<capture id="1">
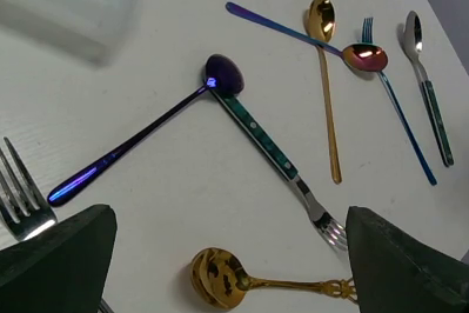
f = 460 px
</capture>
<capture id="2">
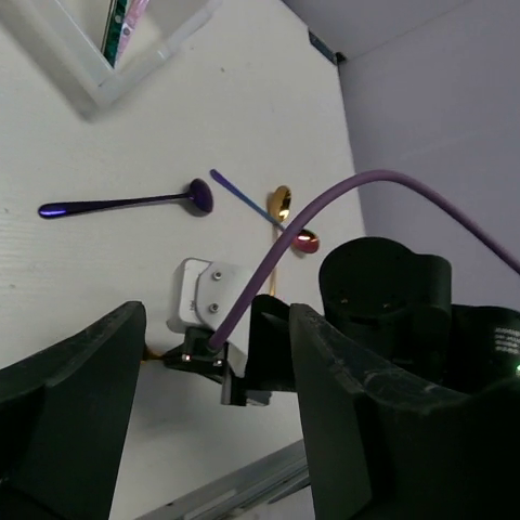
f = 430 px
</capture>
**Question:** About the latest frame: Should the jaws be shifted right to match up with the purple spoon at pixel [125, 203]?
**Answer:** no

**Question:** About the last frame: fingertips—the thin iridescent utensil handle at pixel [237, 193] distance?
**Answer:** About 391 mm.

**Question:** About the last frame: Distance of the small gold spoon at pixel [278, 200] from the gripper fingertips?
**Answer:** 437 mm.

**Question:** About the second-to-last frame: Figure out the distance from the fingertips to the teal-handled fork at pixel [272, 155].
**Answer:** Roughly 252 mm.

